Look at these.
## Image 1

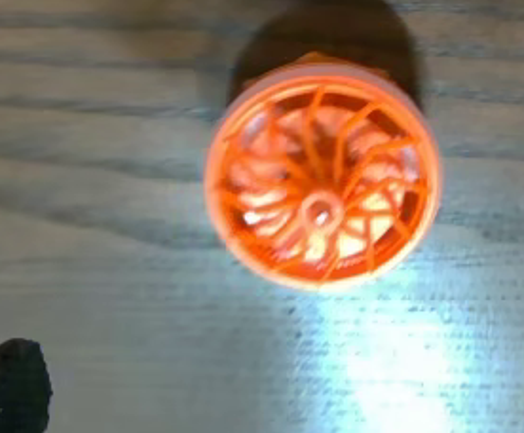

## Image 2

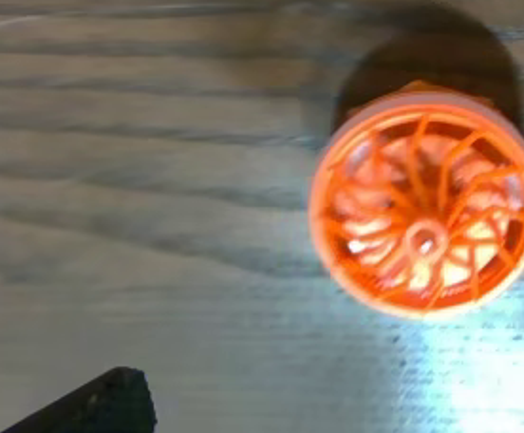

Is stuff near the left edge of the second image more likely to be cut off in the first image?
Yes

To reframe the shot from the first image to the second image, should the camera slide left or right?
Left

